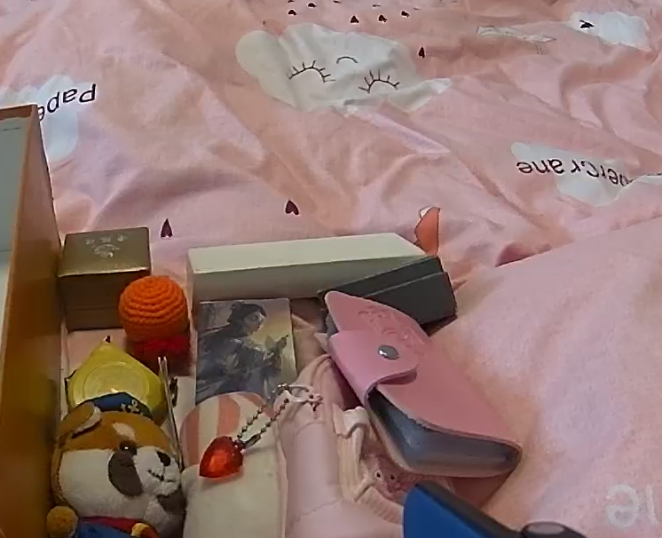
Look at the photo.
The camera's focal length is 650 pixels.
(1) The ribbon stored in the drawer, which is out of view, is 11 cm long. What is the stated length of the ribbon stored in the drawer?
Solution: The ribbon is stated to be 11 cm long.
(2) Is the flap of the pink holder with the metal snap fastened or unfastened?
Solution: The flap of the pink holder is fastened.
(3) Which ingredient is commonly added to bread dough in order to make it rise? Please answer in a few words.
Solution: Yeast
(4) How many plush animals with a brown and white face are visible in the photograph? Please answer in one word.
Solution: One
(5) The picture card at (248, 350) is it farther from camera than the pink wallet at (407, 385)? (yes/no)
Solution: yes
(6) What's the depth to the red heart charm at (222, 457)?
Solution: 26.9 centimeters
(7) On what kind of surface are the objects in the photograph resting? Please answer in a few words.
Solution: Pink printed bedding
